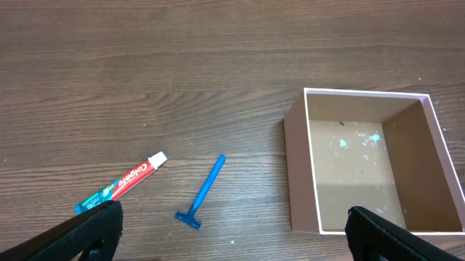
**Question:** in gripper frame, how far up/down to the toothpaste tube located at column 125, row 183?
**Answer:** 14.7 centimetres down

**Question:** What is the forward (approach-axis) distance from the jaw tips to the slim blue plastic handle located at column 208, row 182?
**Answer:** Roughly 21.4 centimetres

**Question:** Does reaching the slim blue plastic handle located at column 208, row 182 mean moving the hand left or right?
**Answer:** Left

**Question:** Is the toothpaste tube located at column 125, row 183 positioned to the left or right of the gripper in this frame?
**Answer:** Left

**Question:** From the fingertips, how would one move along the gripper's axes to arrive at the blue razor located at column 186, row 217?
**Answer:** 6.8 centimetres left, 19.1 centimetres down, 18.0 centimetres forward

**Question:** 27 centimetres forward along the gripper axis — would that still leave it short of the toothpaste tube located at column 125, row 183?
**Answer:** No

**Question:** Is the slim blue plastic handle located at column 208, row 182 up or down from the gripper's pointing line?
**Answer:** Down

